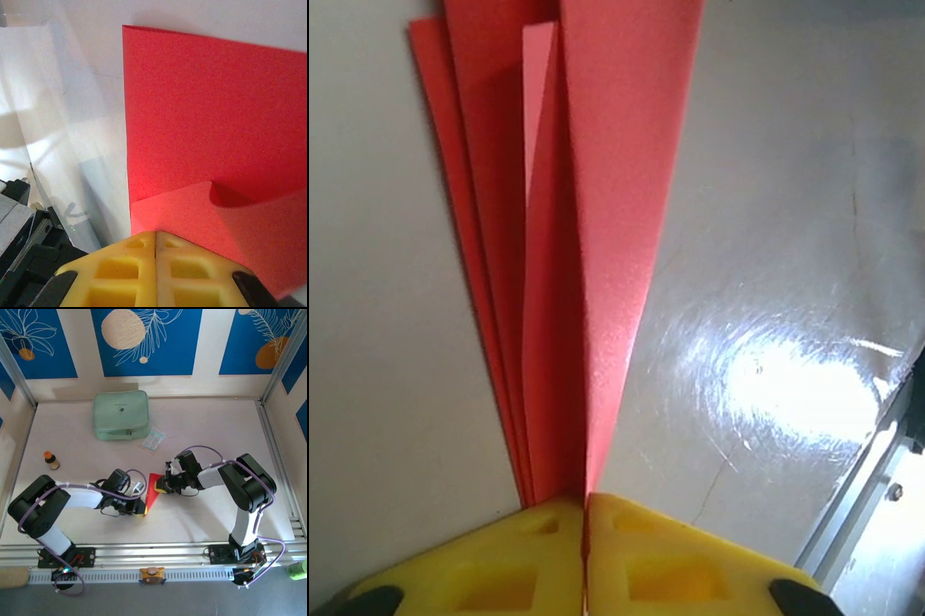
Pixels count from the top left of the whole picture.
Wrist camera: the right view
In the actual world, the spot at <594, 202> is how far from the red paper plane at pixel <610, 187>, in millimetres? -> About 4 millimetres
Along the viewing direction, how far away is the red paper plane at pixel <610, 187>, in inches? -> About 3.1 inches
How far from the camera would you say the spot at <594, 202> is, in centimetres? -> About 7.6 centimetres
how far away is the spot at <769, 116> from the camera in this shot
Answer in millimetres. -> About 114 millimetres
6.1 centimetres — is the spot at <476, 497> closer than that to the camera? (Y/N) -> N
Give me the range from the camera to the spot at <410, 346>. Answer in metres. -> About 0.062 metres
